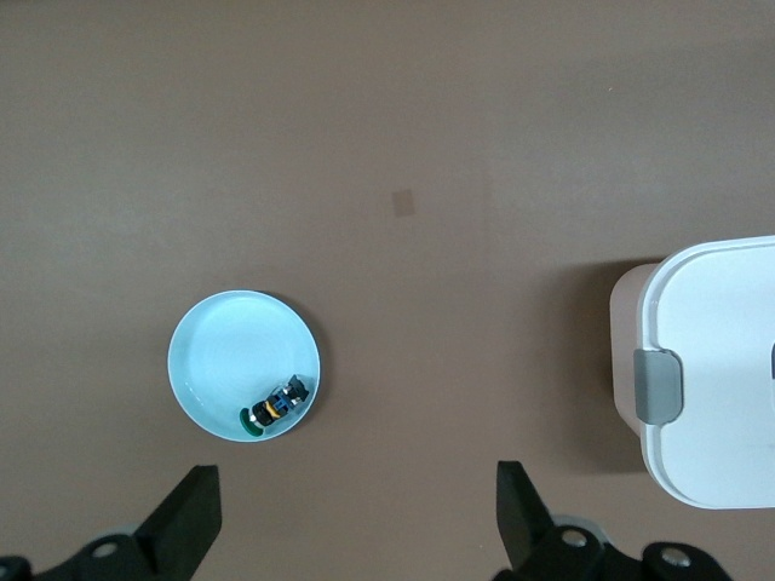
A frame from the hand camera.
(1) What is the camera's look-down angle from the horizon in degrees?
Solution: 84°.
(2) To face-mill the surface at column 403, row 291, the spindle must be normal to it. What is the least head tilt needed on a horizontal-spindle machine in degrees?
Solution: 90°.
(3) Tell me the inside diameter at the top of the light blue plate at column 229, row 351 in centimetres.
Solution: 18 cm.
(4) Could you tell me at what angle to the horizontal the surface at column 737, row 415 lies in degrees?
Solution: 2°.
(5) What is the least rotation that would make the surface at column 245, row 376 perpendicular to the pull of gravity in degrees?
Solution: 1°.
